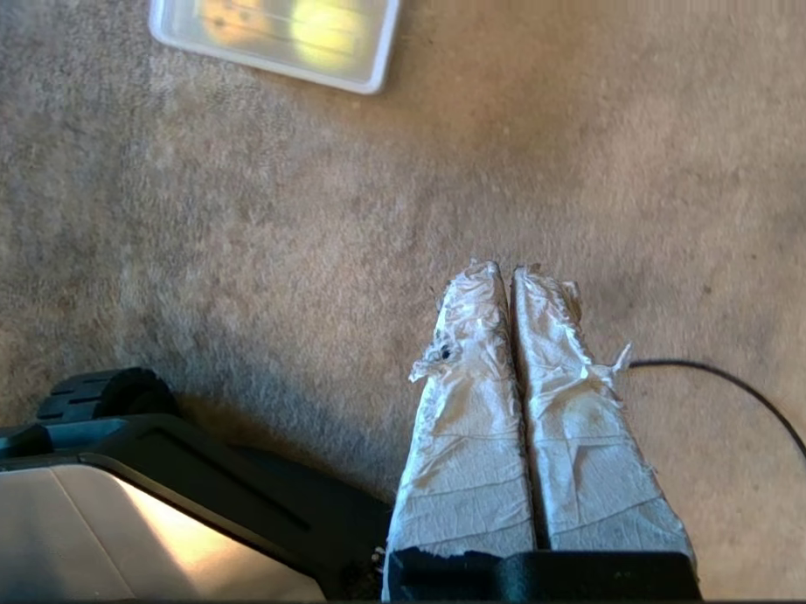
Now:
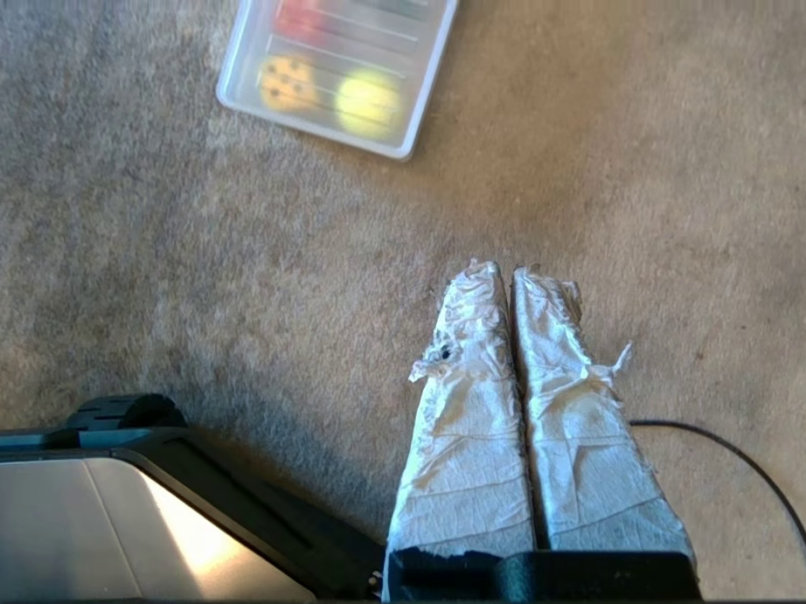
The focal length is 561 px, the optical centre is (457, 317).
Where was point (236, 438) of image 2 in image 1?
[225, 403]
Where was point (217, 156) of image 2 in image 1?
[165, 99]
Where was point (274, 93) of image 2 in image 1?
[218, 23]
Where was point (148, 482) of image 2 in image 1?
[122, 485]
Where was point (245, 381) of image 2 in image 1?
[227, 345]
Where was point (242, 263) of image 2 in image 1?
[209, 220]
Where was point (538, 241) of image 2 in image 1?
[530, 175]
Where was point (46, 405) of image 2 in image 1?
[22, 382]
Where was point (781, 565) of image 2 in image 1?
[788, 494]
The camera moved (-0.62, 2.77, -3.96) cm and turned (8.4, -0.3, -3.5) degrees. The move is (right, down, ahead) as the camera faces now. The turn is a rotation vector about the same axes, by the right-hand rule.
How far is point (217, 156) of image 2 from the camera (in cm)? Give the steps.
Same point in image 1: (165, 99)
Lens distortion: small
With the camera's turn undone = (165, 99) rotated by (-8.4, 0.3, 3.5) degrees = (193, 173)
Shift in x = 193 - 217 = -24 px
Pixels from centre = 193 - 457 = -264 px
Depth = (focal length * move right - pixels from centre * move ahead) / shift = (561 * (-0.62) - (-264) * (-3.96)) / (-24) = (-347.82 - 1045.44) / (-24) = -1393.26 / (-24) = 58.1 cm
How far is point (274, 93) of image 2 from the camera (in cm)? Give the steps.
Same point in image 1: (218, 23)
Lens distortion: small
With the camera's turn undone = (218, 23) rotated by (-8.4, 0.3, 3.5) degrees = (251, 109)
Shift in x = 251 - 274 = -23 px
Pixels from centre = 251 - 457 = -206 px
Depth = (focal length * move right - pixels from centre * move ahead) / shift = (561 * (-0.62) - (-206) * (-3.96)) / (-23) = (-347.82 - 815.76) / (-23) = -1163.58 / (-23) = 50.6 cm
